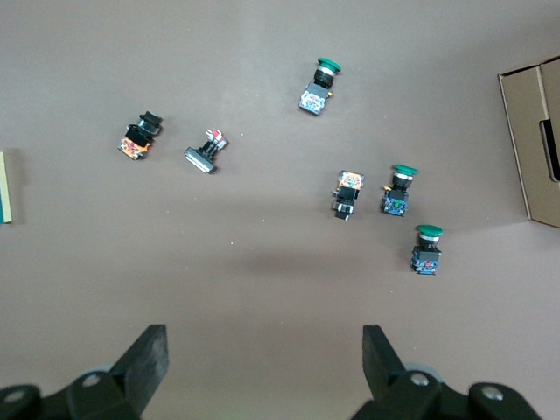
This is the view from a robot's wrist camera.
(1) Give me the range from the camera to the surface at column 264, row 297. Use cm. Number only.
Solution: 60.1
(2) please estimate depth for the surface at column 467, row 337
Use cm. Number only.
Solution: 60.2
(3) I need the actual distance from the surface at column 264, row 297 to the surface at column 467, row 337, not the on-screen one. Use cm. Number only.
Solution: 37.1
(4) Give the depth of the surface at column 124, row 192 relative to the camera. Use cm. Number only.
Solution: 57.1
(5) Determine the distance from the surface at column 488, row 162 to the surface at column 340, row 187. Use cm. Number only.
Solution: 24.4
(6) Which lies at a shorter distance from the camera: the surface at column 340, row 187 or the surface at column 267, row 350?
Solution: surface at column 340, row 187
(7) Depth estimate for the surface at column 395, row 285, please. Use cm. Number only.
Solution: 58.7
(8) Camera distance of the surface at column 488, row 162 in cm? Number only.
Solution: 54.2
